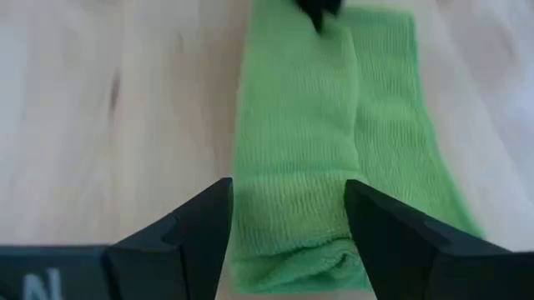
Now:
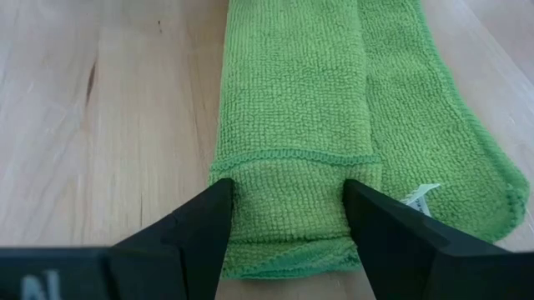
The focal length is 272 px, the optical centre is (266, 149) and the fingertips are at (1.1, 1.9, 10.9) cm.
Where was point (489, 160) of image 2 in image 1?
[454, 211]
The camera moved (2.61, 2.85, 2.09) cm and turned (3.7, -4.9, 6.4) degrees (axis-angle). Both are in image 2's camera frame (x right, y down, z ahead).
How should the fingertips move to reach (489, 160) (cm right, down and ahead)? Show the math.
Same point in image 1: (454, 211)
Lens distortion: small
Without the rotation = (454, 211) rotated by (-3.7, 4.9, -6.4) degrees = (501, 210)
Shift in y = 210 - 160 = 50 px
Pixels from centre = 210 - 149 = 61 px
Depth = (focal length * move down - pixels from centre * move ahead) / shift = (272 * 2.85 - 61 * 2.09) / 50 = (775.2 - 127.49) / 50 = 647.71 / 50 = 13.0 cm
Right of the camera = (x - centre x) * depth / focal length = (489 - 266) * 13.0 / 272 = 10.7 cm
Down from the camera = (y - centre y) * depth / focal length = (160 - 149) * 13.0 / 272 = 0.5 cm
From the fingertips = (right, down, depth) - fingertips = (10.7, 0.5, 13.0) - (1.1, 1.9, 10.9) = (9.6, -1.4, 2.1) cm
Between the fingers? no
